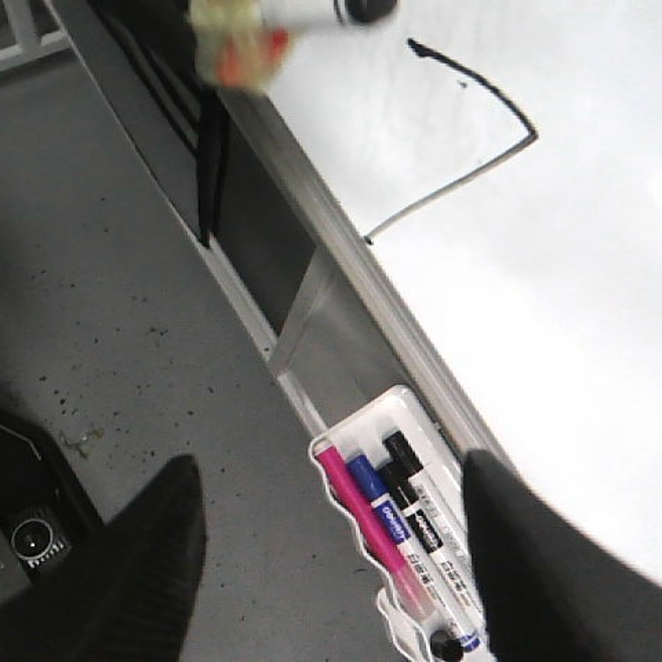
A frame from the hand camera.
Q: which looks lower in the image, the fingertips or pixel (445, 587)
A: pixel (445, 587)
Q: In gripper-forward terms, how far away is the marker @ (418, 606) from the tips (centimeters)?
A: 25.2
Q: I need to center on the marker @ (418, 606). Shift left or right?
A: right
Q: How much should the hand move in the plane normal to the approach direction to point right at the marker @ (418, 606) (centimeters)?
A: right: 5.5, then down: 26.4
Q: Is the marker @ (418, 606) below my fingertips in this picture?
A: yes
